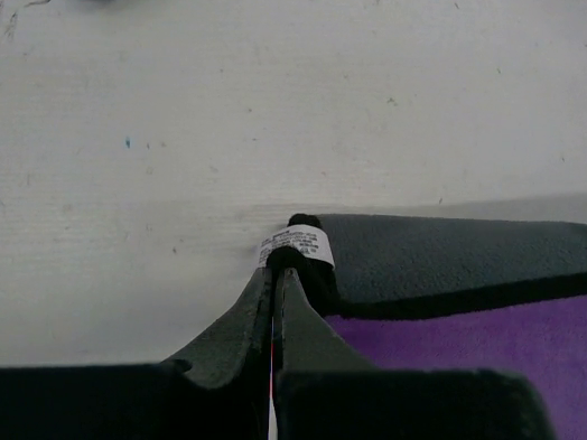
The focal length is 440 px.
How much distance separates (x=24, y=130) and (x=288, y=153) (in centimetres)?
14.0

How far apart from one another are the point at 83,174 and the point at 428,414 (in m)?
0.234

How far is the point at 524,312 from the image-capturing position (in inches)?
10.58

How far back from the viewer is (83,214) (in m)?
0.227

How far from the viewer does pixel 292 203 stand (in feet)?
0.825

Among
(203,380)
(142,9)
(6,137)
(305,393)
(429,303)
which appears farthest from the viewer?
(142,9)

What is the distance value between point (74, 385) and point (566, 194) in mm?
330

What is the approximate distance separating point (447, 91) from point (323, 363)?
0.822 ft

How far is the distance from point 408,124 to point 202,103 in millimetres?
127

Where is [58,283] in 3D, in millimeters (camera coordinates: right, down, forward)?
(-118, 32, 222)

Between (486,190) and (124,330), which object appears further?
(486,190)

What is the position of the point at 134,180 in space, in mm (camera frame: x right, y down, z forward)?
(-85, -21, 234)

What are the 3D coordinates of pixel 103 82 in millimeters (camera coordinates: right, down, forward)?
(-103, -75, 236)

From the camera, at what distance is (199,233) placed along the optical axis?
9.41 inches

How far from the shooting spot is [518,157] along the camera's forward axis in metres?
0.287

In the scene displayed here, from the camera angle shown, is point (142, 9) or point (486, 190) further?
point (486, 190)

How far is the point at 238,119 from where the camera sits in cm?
24.9

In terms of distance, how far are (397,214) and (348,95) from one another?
0.079 metres

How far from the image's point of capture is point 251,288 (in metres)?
0.125

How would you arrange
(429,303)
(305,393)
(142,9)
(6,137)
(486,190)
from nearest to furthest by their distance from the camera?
(305,393) → (429,303) → (6,137) → (142,9) → (486,190)

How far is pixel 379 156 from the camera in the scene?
10.46 inches

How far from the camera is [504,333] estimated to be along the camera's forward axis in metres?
0.266

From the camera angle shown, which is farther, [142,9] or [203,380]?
[142,9]
